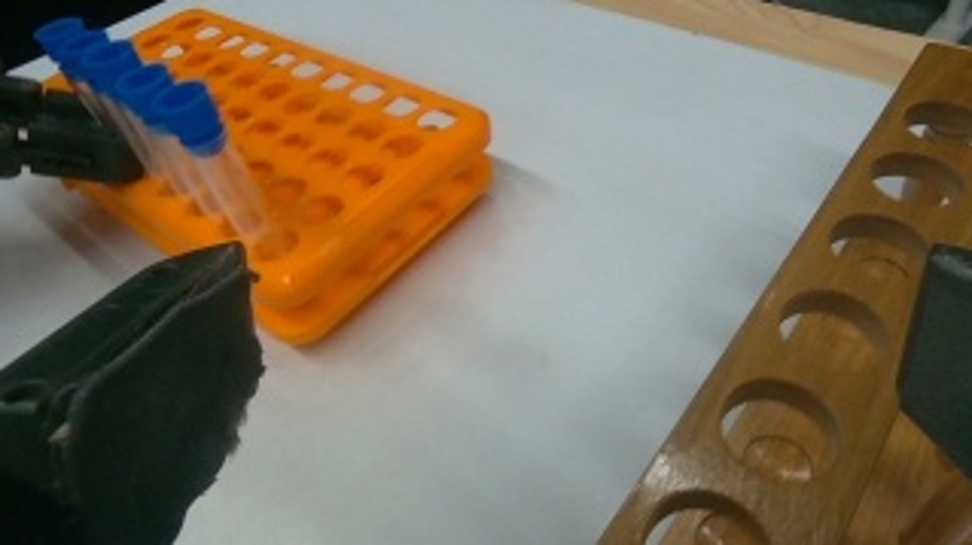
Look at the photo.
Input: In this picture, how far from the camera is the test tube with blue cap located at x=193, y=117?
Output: 19.2 cm.
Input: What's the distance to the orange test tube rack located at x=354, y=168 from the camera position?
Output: It's 27.2 cm away.
